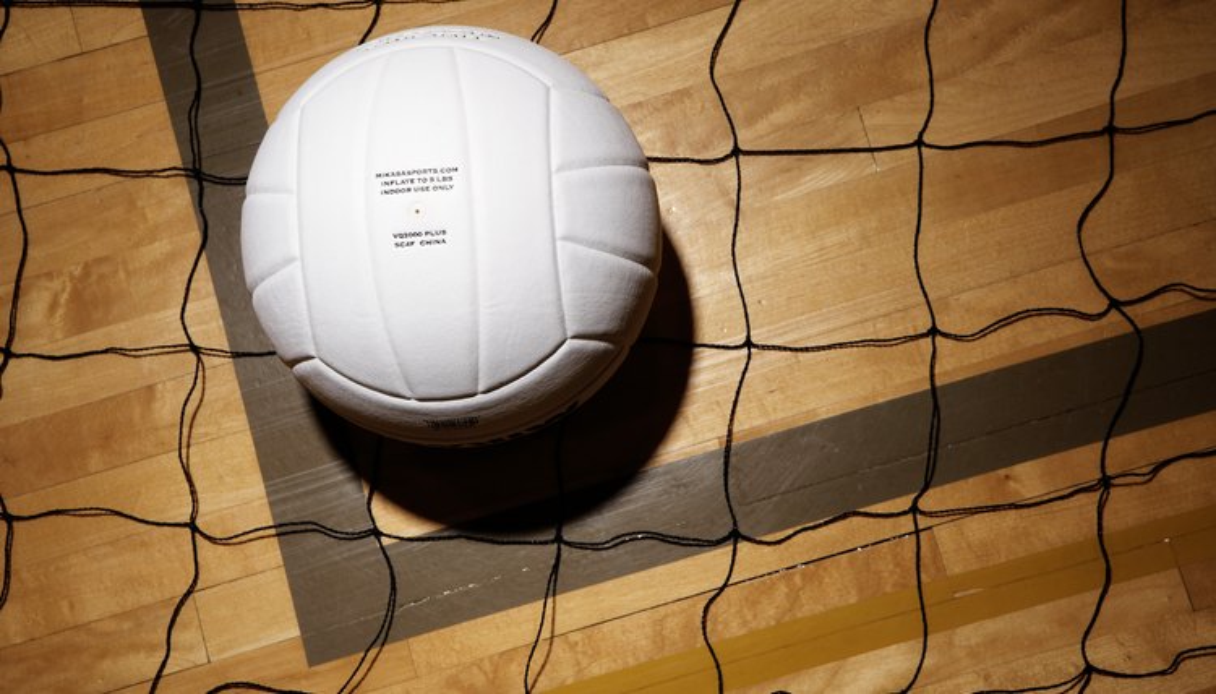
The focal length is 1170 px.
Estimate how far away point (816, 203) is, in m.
0.762
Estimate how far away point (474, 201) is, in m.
0.566
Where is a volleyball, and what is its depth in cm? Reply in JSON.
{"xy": [449, 237], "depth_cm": 56.1}
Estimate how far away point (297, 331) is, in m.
0.592
